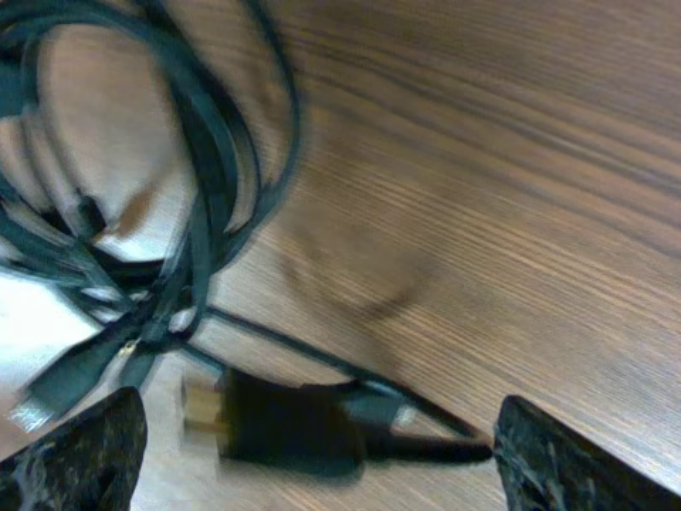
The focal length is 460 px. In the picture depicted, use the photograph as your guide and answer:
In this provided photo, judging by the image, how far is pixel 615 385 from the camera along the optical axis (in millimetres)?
173

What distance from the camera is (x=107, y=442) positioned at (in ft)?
0.25

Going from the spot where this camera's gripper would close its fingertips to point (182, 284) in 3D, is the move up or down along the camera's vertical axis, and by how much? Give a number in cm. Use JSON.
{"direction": "up", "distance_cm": 2.4}

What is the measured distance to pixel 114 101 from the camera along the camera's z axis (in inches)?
10.11

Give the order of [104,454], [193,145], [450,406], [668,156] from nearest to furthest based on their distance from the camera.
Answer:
1. [104,454]
2. [193,145]
3. [668,156]
4. [450,406]

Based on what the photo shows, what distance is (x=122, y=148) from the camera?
10.04 inches

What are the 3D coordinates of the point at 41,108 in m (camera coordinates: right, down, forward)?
(-0.186, -0.092, 0.278)

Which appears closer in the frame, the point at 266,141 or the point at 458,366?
the point at 458,366

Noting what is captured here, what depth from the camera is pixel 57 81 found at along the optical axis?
273 millimetres

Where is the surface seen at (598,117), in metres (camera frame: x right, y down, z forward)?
(0.096, -0.052, 0.174)

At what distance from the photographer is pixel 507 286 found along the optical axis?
18.6 centimetres

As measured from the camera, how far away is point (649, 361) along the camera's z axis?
16.9cm

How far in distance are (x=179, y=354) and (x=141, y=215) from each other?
0.08m

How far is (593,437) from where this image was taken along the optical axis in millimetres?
176

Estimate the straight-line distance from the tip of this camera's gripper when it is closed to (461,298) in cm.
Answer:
11.2

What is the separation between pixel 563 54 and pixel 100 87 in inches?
9.48

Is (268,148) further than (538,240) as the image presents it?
Yes

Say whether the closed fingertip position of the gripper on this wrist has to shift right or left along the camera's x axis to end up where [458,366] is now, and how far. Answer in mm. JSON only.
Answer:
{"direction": "right", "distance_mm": 53}

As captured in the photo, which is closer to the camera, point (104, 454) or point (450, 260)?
point (104, 454)

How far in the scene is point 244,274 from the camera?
0.23 metres

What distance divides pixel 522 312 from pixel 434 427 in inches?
2.40

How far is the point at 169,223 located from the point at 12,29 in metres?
0.12

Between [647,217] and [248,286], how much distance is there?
0.17 metres

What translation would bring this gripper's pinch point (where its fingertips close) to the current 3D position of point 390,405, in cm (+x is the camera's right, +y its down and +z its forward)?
(2.6, 3.1, 10.8)

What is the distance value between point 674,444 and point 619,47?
0.14 metres

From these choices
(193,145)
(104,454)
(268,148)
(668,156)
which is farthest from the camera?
(268,148)

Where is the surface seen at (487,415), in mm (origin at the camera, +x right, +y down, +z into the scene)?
(60, 65, 189)
